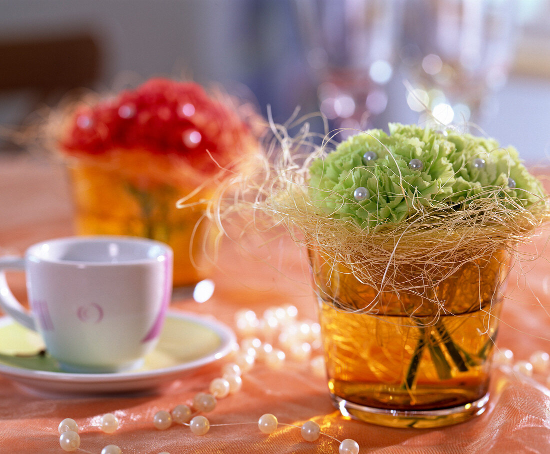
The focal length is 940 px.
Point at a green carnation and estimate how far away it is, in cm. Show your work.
Pixel: (414, 185)
Endpoints: (309, 181), (533, 176)
Span in the image = √((533 - 309)² + (181 - 176)²) = 224 px
Actual span ≈ 8.8 cm
Depth = focal length · actual span / span in the image = 940 · 8.8 / 224 = 36.9 cm
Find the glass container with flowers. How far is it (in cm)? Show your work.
Pixel: (407, 264)
Endpoints: (400, 126), (418, 427)
Span in the image = √((418 - 400)² + (427 - 126)²) = 302 px
Actual span ≈ 12.0 cm
Depth = focal length · actual span / span in the image = 940 · 12.0 / 302 = 37.4 cm
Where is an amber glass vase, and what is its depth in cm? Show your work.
Pixel: (410, 343)
Endpoints: (324, 348), (494, 339)
Span in the image = √((494 - 324)² + (348 - 339)²) = 170 px
Actual span ≈ 6.8 cm
Depth = focal length · actual span / span in the image = 940 · 6.8 / 170 = 37.6 cm
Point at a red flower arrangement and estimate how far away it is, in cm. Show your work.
Pixel: (154, 164)
Endpoints: (67, 162), (248, 164)
Span in the image = √((248 - 67)² + (164 - 162)²) = 181 px
Actual span ≈ 10.9 cm
Depth = focal length · actual span / span in the image = 940 · 10.9 / 181 = 56.6 cm
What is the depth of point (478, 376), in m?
0.383
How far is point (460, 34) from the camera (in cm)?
63.7
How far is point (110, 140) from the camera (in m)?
0.553
